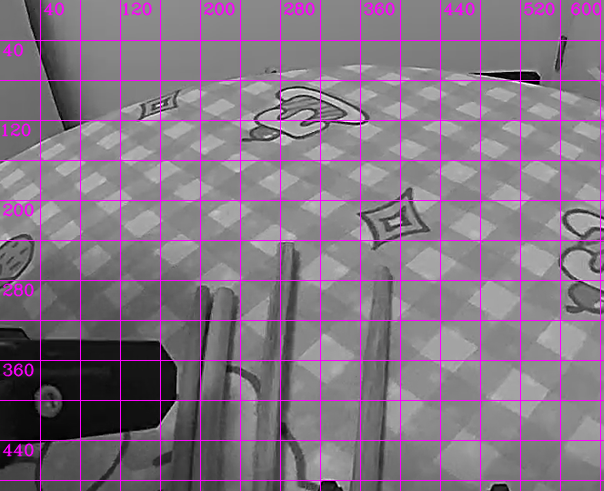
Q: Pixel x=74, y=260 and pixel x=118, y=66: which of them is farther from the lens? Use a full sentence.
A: Comparing pixel x=74, y=260 with pixel x=118, y=66, the object at greater depth is pixel x=118, y=66.
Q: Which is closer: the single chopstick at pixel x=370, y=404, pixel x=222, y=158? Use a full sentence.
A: Between pixel x=222, y=158 and the single chopstick at pixel x=370, y=404, the nearer to the camera turns out to be the single chopstick at pixel x=370, y=404.
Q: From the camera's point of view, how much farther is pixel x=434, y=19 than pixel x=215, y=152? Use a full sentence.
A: The range offset of pixel x=434, y=19 beyond pixel x=215, y=152 is 122 centimetres.
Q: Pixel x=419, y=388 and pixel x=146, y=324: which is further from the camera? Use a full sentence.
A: Between pixel x=419, y=388 and pixel x=146, y=324, the greater distance from the camera belongs to pixel x=146, y=324.
